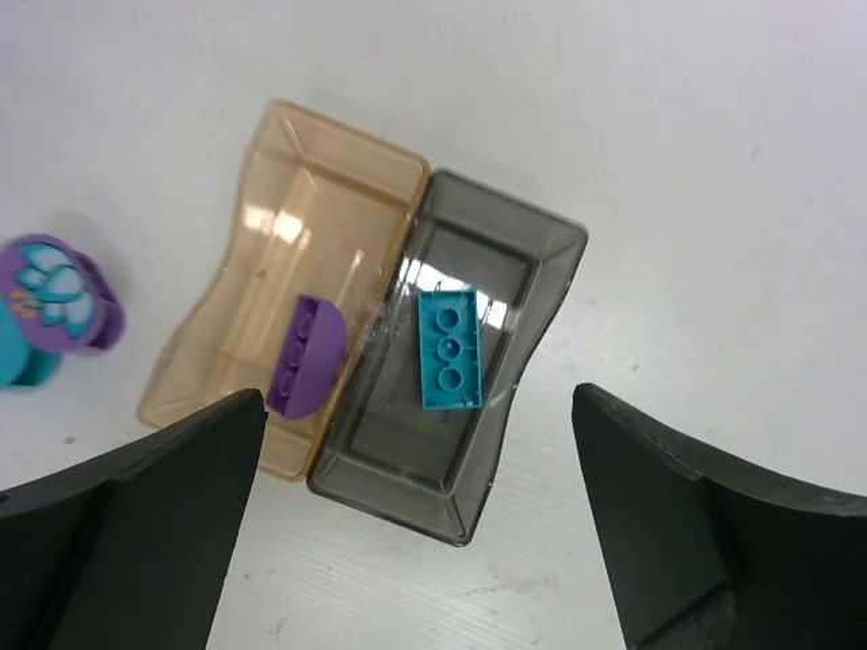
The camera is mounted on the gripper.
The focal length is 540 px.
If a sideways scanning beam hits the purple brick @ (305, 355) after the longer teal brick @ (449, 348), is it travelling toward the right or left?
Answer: left
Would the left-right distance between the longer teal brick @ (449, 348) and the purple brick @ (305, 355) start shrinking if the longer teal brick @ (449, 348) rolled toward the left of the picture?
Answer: yes
